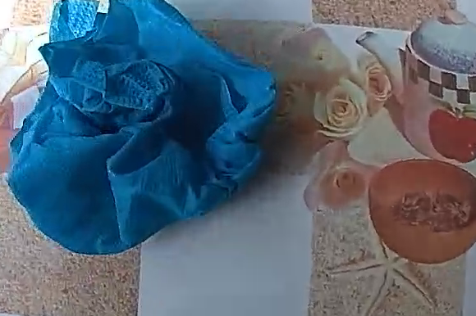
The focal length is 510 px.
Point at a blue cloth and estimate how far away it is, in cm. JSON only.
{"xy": [145, 124], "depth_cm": 16.1}
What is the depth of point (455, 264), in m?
0.179
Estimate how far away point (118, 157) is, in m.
0.157
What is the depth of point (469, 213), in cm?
17.9
